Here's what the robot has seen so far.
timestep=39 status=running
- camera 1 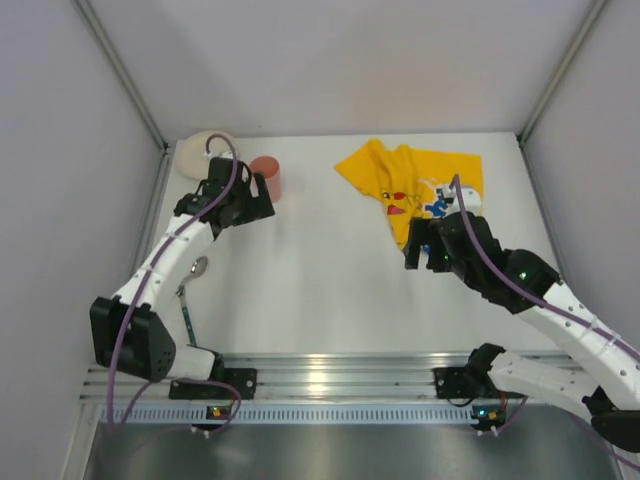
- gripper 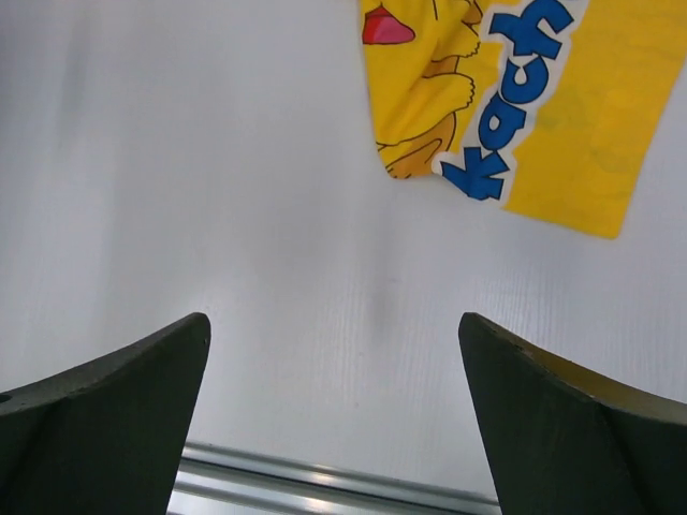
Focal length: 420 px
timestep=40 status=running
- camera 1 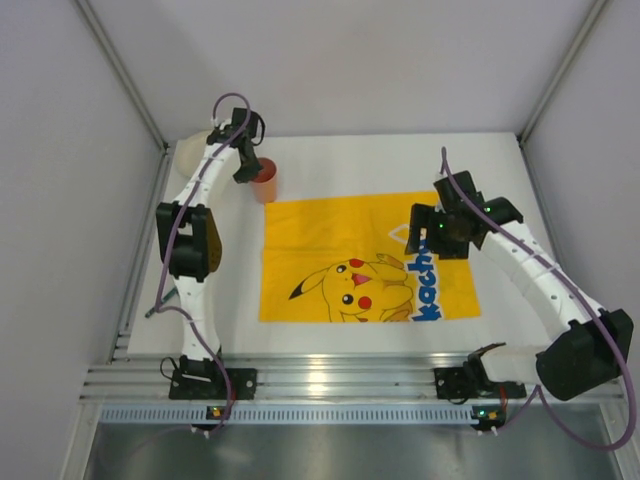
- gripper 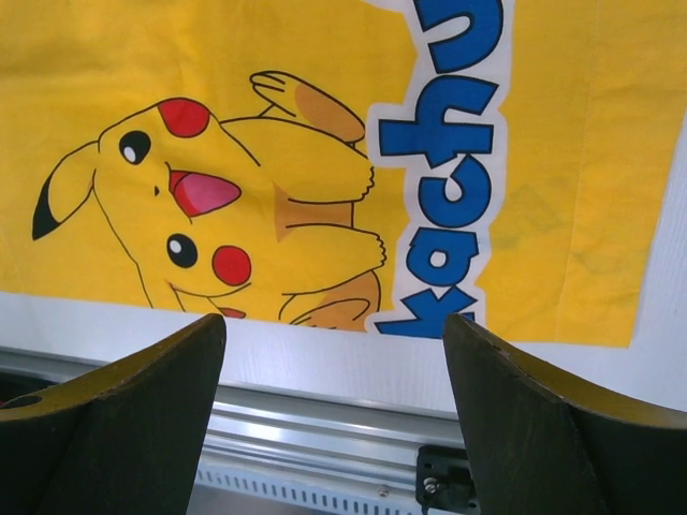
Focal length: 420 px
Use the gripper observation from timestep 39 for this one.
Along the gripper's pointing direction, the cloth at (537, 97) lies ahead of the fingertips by 0.259 m.
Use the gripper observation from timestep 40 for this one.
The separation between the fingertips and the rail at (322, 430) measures 0.281 m.
